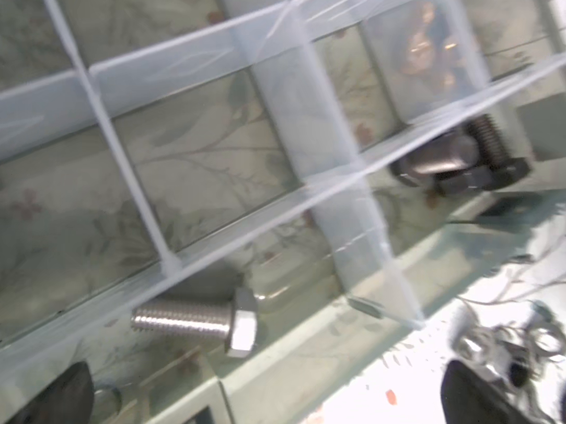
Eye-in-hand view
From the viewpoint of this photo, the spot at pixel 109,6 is 14.8 cm away.
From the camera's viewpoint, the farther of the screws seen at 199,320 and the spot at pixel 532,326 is the spot at pixel 532,326.
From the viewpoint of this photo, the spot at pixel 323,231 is 18.0 cm away.
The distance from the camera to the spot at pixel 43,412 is 7.7 cm.
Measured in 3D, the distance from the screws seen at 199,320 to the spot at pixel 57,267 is 6.2 cm.
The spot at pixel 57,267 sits 14.2 cm from the camera.
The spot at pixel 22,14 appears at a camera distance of 13.6 cm.
